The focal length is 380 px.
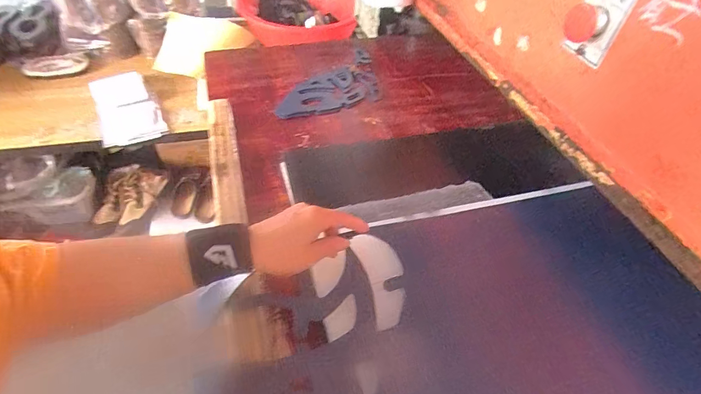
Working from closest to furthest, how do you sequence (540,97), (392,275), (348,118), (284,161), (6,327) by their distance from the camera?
(6,327)
(392,275)
(540,97)
(284,161)
(348,118)

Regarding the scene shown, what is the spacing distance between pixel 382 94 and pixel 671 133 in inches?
18.16

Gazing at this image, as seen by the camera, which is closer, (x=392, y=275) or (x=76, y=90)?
(x=392, y=275)

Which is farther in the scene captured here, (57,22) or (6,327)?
(57,22)

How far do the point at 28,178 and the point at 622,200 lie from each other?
1.34 meters

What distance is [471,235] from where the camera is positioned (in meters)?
0.47

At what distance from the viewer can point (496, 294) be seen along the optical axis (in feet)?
1.59

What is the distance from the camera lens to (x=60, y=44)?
1.12m

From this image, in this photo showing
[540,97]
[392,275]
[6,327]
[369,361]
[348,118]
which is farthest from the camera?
[348,118]

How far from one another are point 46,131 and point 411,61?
0.87m

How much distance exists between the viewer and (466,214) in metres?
0.47

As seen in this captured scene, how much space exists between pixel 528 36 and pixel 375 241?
1.164 feet

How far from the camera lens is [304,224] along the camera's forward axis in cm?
36.3

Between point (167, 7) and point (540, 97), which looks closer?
point (540, 97)

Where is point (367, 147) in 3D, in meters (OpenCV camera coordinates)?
(0.028, -0.079, 0.609)

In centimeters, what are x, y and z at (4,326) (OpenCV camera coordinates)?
(-23.7, 8.9, 25.9)

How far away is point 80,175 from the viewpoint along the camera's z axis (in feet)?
3.94

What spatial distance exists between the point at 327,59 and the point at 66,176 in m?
0.95

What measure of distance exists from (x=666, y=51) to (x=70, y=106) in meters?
1.25

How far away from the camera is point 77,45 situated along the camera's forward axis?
1107 millimetres

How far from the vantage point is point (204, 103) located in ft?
3.37

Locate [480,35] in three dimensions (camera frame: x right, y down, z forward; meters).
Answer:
(0.209, -0.259, 0.606)

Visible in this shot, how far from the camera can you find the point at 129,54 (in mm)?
1153
